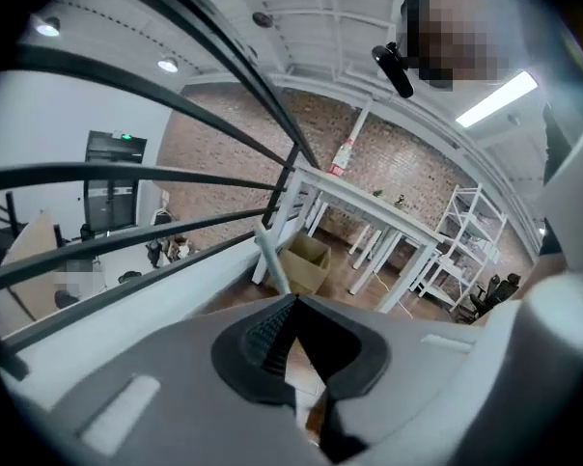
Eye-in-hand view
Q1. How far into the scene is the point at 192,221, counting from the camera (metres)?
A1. About 0.469 m.

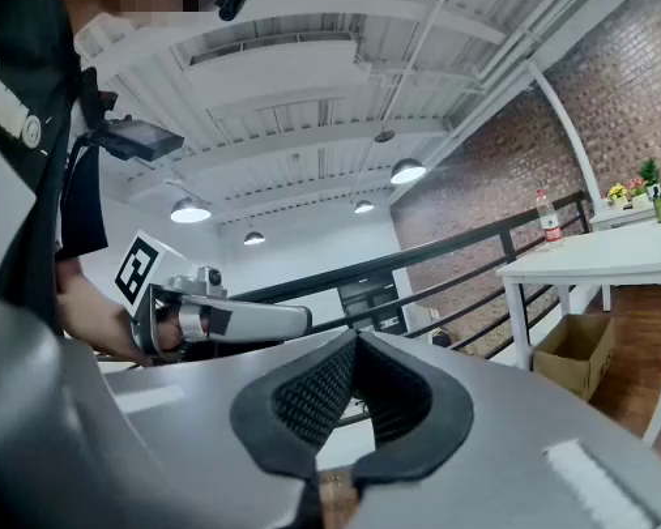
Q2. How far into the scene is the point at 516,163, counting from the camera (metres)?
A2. About 1.654 m.

